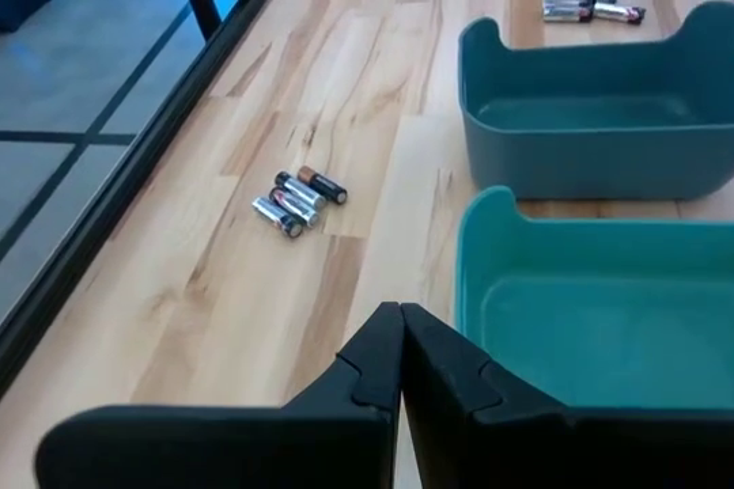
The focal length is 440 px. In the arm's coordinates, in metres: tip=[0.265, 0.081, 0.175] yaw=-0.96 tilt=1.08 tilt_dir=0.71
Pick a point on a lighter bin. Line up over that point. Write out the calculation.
Lighter bin: pixel (631, 326)
Going straight down, the gripper lands at: (441, 485)
Error right in the picture ≈ 0.122 m
Error up in the picture ≈ 0.079 m
Picture right, in the arm's axes = (cos(yaw), sin(yaw)) = (cos(-0.96), sin(-0.96)) = (0.574, -0.819)
Picture up, in the arm's axes = (-sin(yaw), cos(yaw)) = (0.819, 0.574)
Move = error right × picture right + error up × picture up = 0.122 × (0.574, -0.819) + 0.079 × (0.819, 0.574) = (0.135, -0.055) m
Target = tip + move = (0.265, 0.081) + (0.135, -0.055) = (0.400, 0.026) m
Distance to move = √(0.135² + (-0.055)²) = 0.146 m
Lined up already (within 0.02 m)? 0.146 ≥ 0.02, so no
